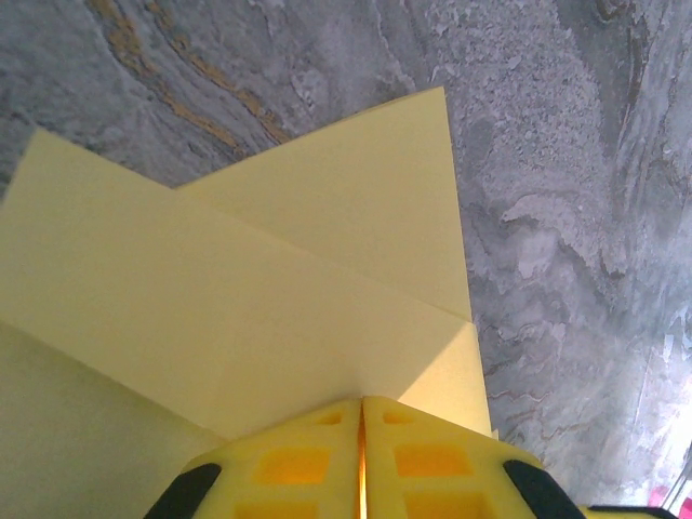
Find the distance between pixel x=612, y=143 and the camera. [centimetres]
Approximately 16 centimetres
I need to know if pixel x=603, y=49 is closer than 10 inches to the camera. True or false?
True
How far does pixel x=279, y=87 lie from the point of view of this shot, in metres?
Approximately 0.07 metres
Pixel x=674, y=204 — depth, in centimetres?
Approximately 23 centimetres
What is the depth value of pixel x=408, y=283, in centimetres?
Approximately 9 centimetres
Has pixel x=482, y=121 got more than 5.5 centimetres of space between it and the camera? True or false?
True
